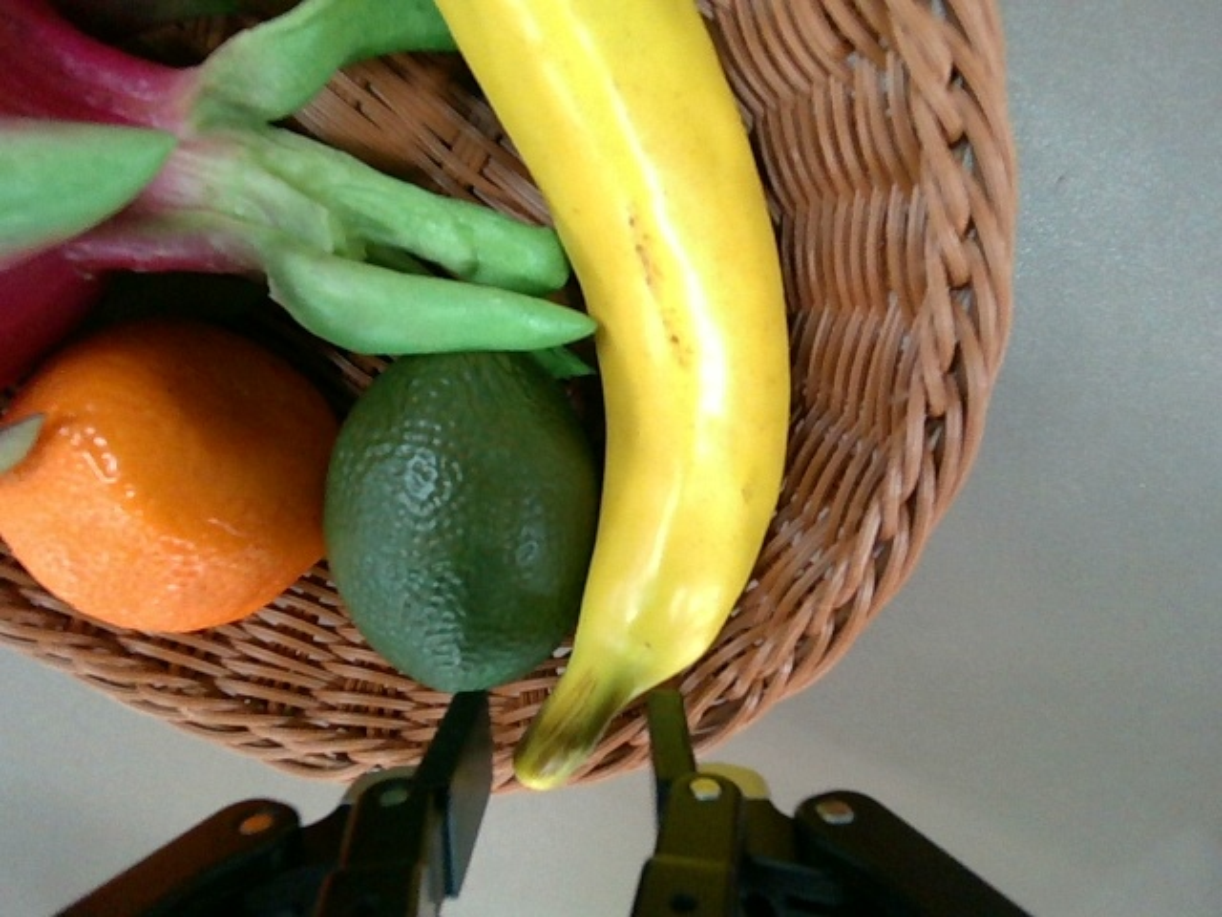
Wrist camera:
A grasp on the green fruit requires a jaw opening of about 57 mm.
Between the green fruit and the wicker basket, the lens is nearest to the wicker basket.
